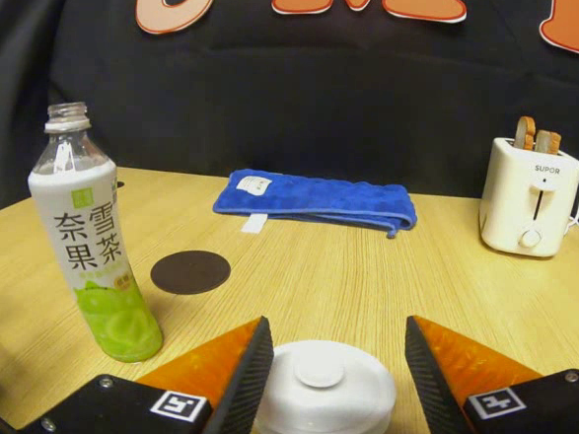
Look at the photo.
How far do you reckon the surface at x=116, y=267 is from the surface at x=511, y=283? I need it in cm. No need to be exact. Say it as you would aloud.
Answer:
Forty-one centimetres
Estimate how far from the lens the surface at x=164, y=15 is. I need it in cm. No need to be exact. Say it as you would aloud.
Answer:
Fifty-four centimetres
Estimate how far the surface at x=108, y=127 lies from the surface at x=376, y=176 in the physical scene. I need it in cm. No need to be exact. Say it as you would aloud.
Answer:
Seventy-three centimetres
